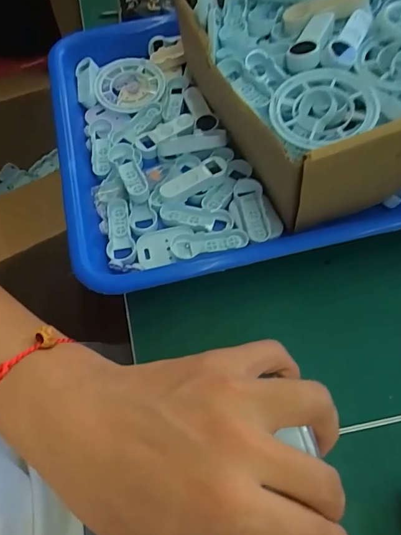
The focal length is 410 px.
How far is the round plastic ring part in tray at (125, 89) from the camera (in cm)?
33.0
